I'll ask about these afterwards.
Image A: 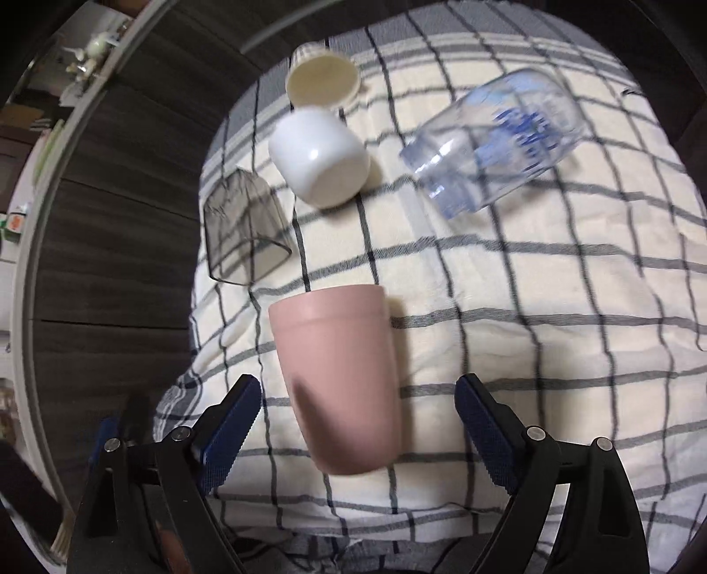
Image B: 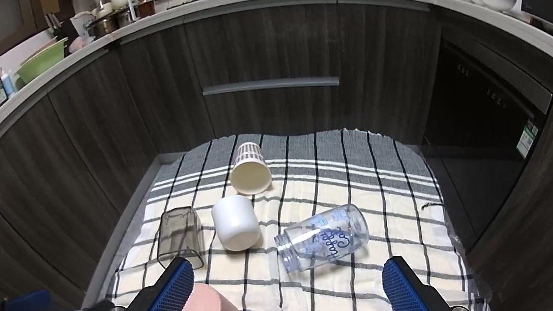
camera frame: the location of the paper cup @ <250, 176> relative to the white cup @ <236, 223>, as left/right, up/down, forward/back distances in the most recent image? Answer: Right 0.006 m / up 0.071 m / forward 0.097 m
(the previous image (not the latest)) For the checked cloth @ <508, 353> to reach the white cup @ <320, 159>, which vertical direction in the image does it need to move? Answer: Up
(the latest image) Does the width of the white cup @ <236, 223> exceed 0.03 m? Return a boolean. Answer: True
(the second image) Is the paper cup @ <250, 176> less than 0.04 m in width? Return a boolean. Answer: False
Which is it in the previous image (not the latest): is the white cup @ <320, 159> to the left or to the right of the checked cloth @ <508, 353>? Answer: Left
